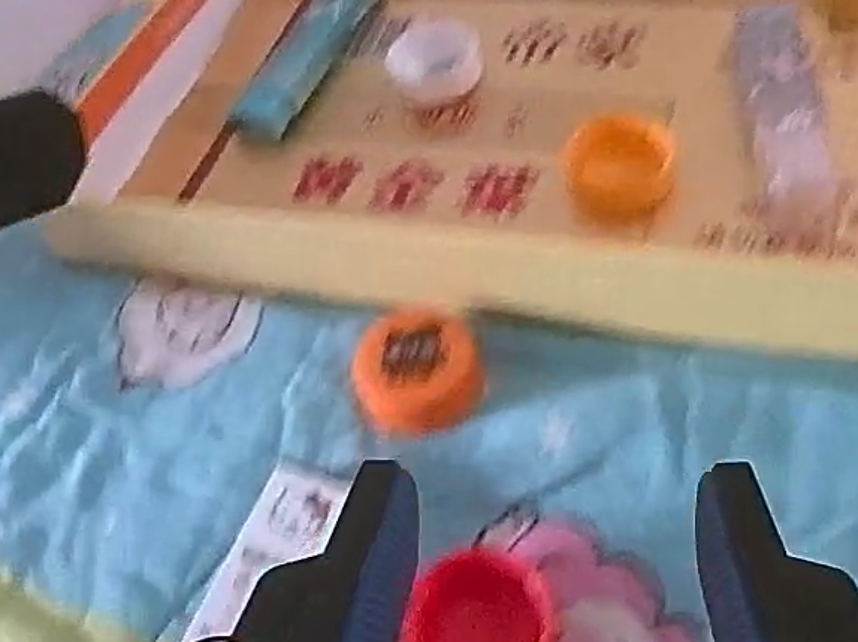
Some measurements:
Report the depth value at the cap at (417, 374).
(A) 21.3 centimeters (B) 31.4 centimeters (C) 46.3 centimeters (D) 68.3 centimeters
A

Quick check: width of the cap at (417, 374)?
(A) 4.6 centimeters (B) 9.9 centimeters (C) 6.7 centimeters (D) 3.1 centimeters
D

